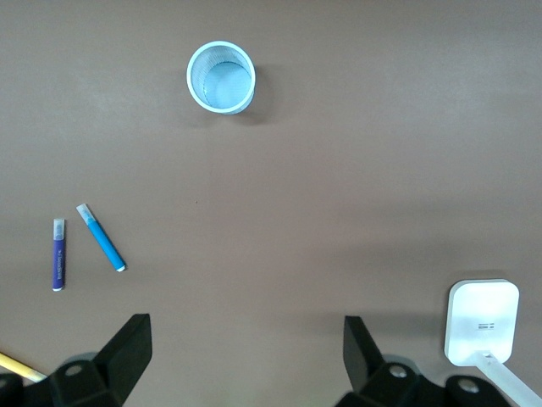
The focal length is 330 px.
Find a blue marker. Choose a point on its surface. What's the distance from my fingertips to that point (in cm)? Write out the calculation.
Where the fingertips would meet: pixel (251, 324), depth ≈ 16.4 cm
Blue marker: pixel (100, 236), depth ≈ 56.3 cm
Forward = object depth − fingertip depth = 56.3 − 16.4 = 39.9 cm
Right of the fingertips ≈ -28.8 cm
Down from the fingertips ≈ -0.4 cm
Distance = √(forward² + right² + down²) = √(39.9² + (-28.8)² + (-0.4)²) = 49.2 cm
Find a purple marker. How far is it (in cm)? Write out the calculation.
Pixel: (59, 242)
Edges: (58, 219), (58, 290)
Apparent size = 290 − 219 = 71 px
Physical size ≈ 12.9 cm
Distance = focal length × physical size / apparent size = 330 × 12.9 / 71 = 60.0 cm
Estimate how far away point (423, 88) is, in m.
0.524
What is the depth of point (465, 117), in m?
0.533
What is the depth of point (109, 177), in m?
0.552
